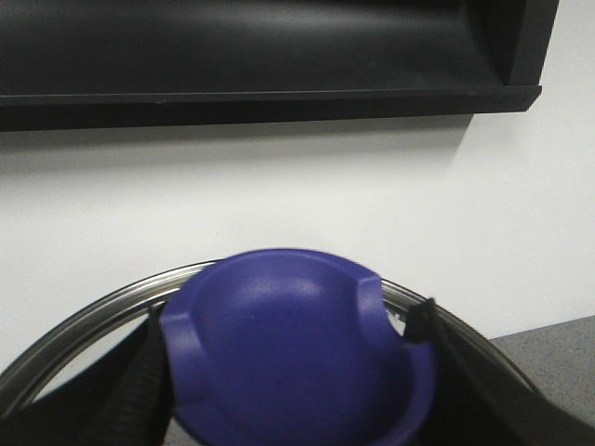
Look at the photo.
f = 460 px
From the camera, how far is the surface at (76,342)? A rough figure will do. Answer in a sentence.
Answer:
The camera sees the surface at (76,342) at a depth of 16 cm.
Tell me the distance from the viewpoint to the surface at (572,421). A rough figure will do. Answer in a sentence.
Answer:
The surface at (572,421) sits 7 cm from the camera.
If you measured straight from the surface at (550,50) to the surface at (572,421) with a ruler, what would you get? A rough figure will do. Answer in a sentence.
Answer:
A string stretched from the surface at (550,50) to the surface at (572,421) would measure 47 cm.
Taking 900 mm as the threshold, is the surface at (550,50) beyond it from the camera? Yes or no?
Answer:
no
